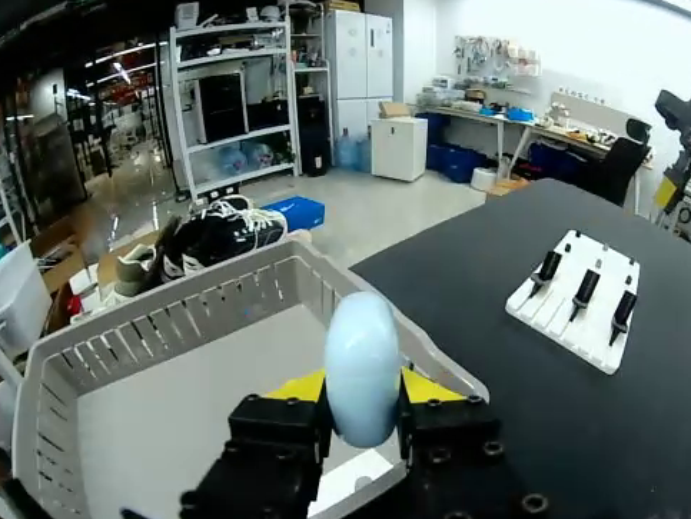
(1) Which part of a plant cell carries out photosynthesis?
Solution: The chloroplast
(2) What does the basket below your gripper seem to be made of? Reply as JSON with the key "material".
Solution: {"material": "plastic"}
(3) What's the depth to the grey basket located at 162,326? Measure in m.
Solution: 0.26 meters
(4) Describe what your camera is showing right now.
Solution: My gripper is holding a smooth, pale blue rounded object above a grey basket beside a dark table, in a cluttered workshop with shelves, white cabinets and workbenches in the background.
(5) If I'm looking through this camera, how far away is the spot at 419,126? Measure in m.
Solution: 2.62 meters
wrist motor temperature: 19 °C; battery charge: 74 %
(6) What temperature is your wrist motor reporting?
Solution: My wrist motor is reporting 19 °C.
